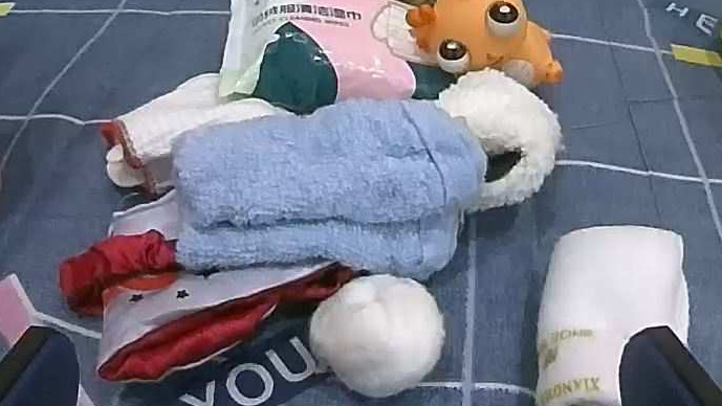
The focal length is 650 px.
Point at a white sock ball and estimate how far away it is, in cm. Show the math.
Location: (377, 335)
Endpoints: (334, 375), (428, 291)
Apparent size = sqrt((428 - 334)**2 + (375 - 291)**2) = 126 px
Real size ~ 4.2 cm
Depth = focal length * real size / apparent size = 650 * 4.2 / 126 = 21.7 cm
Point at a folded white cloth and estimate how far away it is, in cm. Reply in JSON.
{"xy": [606, 324], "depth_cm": 20.4}
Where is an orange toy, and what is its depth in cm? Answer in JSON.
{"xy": [485, 31], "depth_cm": 29.5}
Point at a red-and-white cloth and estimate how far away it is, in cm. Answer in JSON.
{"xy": [197, 303], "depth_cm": 20.7}
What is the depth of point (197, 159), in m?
0.22
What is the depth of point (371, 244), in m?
0.23
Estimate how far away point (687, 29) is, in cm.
40.4
